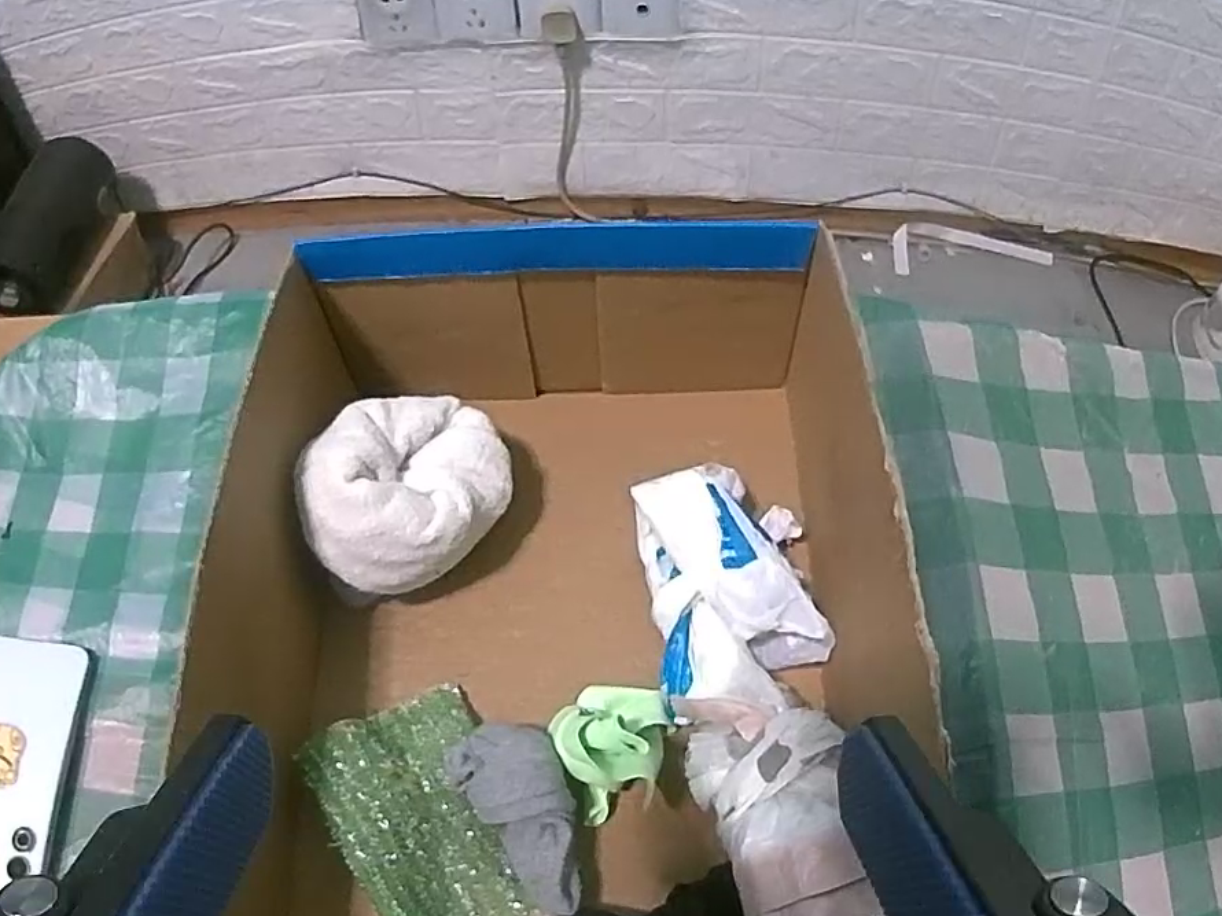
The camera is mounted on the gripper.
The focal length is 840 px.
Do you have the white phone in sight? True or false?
true
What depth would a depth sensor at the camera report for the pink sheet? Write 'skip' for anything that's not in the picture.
skip
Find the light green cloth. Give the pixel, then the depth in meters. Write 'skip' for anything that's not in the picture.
613,751, 0.287 m
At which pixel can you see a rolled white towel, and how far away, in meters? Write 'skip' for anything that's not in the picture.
407,497, 0.321 m
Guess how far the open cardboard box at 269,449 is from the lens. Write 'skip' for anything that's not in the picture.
about 0.313 m
